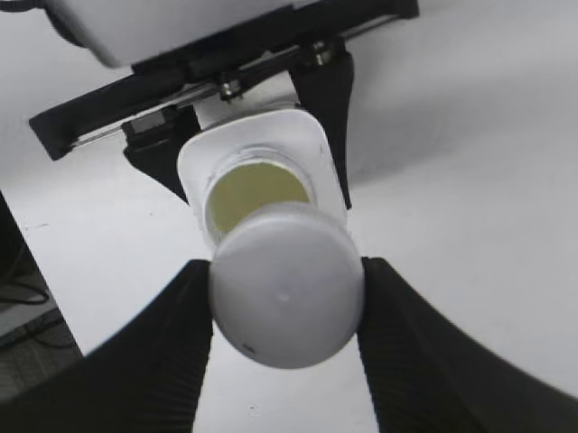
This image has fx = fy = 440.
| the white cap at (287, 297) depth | 101 mm |
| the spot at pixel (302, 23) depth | 163 mm |
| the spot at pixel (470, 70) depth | 241 mm |
